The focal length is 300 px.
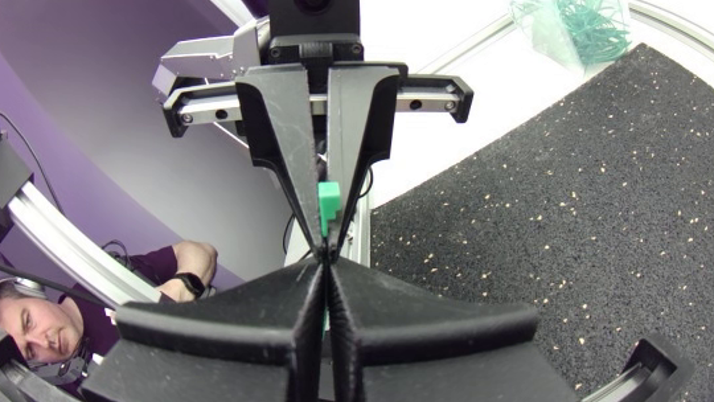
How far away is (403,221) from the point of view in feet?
1.478

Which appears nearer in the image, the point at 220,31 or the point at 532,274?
the point at 532,274

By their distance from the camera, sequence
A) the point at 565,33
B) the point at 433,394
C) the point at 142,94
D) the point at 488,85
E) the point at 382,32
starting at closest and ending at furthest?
the point at 433,394 < the point at 565,33 < the point at 488,85 < the point at 382,32 < the point at 142,94

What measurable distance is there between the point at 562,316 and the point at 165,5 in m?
2.910

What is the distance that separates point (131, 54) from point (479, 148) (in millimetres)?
2075

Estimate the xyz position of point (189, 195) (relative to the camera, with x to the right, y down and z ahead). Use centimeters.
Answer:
(-89.0, -2.1, 143.2)

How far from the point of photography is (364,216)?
49.9 cm

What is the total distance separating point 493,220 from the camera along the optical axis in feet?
1.121

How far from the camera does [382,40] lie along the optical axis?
67.1 centimetres

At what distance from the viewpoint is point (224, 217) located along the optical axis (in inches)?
61.56

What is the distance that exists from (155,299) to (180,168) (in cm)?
151.3

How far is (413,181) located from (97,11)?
2.351m

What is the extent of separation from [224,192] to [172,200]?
13.52 inches

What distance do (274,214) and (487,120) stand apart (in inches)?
63.65

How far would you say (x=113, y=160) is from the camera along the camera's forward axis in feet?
3.688

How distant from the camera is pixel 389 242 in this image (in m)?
0.444

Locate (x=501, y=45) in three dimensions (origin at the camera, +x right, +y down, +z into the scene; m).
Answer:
(0.351, -0.356, 0.582)

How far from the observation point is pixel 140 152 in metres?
1.269

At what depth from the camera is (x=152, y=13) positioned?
5.239ft

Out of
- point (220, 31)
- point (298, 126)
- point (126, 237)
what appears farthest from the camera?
point (220, 31)

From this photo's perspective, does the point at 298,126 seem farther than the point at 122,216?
No

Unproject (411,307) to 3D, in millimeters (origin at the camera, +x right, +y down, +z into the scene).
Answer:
(10, 19, 52)
